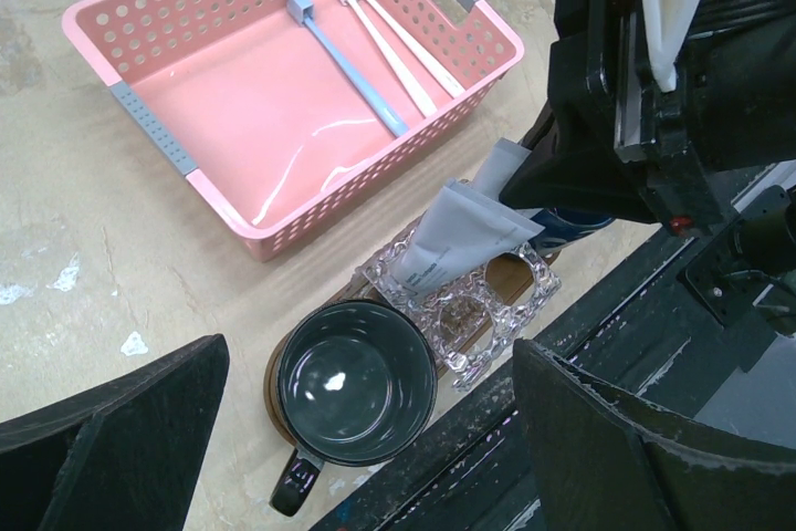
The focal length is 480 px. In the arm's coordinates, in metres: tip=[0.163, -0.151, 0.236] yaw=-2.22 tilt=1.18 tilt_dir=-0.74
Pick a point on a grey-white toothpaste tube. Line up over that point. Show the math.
Grey-white toothpaste tube: pixel (472, 229)
Going straight down, the gripper lands at: (316, 393)
Gap right in the picture: about 0.060 m
Gap up in the picture: about 0.068 m
Picture right, in the arm's axes = (cos(yaw), sin(yaw)) = (cos(-2.22), sin(-2.22)) = (-0.605, -0.797)
Picture up, in the arm's axes = (-sin(yaw), cos(yaw)) = (0.797, -0.605)
Move = gap right * picture right + gap up * picture up = 0.060 * (-0.605, -0.797) + 0.068 * (0.797, -0.605) = (0.018, -0.089) m
Goal = tip + move = (0.163, -0.151) + (0.018, -0.089) = (0.181, -0.240) m
Distance to move = sqrt(0.018^2 + (-0.089)^2) = 0.091 m
Lined up to begin with (within 0.02 m)? 0.091 >= 0.02, so no
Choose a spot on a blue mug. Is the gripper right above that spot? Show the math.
Blue mug: pixel (569, 226)
Going straight down, the gripper lands at: (316, 393)
Gap right in the picture: about 0.161 m
Gap up in the picture: about 0.109 m
Picture right, in the arm's axes = (cos(yaw), sin(yaw)) = (cos(-2.22), sin(-2.22)) = (-0.605, -0.797)
Picture up, in the arm's axes = (-sin(yaw), cos(yaw)) = (0.797, -0.605)
Move = gap right * picture right + gap up * picture up = 0.161 * (-0.605, -0.797) + 0.109 * (0.797, -0.605) = (-0.011, -0.194) m
Goal = tip + move = (0.163, -0.151) + (-0.011, -0.194) = (0.152, -0.345) m
Distance to move = sqrt((-0.011)^2 + (-0.194)^2) = 0.194 m
Lined up (within 0.02 m)? 0.194 >= 0.02, so no
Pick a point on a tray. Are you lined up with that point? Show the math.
Tray: pixel (224, 77)
Going straight down, the gripper lands at: (316, 393)
Gap right in the picture: about -0.094 m
Gap up in the picture: about 0.270 m
Picture right, in the arm's axes = (cos(yaw), sin(yaw)) = (cos(-2.22), sin(-2.22)) = (-0.605, -0.797)
Picture up, in the arm's axes = (-sin(yaw), cos(yaw)) = (0.797, -0.605)
Move = gap right * picture right + gap up * picture up = -0.094 * (-0.605, -0.797) + 0.270 * (0.797, -0.605) = (0.272, -0.088) m
Goal = tip + move = (0.163, -0.151) + (0.272, -0.088) = (0.435, -0.239) m
Distance to move = sqrt(0.272^2 + (-0.088)^2) = 0.286 m
Lined up (within 0.02 m)? 0.286 >= 0.02, so no
